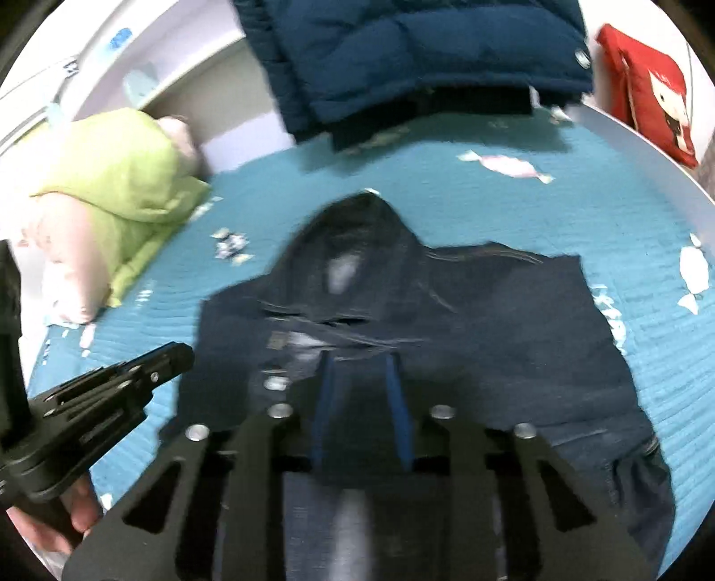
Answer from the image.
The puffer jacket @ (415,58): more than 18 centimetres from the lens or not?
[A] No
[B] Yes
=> B
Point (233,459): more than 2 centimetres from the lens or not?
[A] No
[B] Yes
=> B
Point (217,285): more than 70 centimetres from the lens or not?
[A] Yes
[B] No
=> B
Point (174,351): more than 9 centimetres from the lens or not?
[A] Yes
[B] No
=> A
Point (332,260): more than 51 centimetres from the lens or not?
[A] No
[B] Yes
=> A
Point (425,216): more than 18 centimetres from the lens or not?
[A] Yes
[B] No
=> A
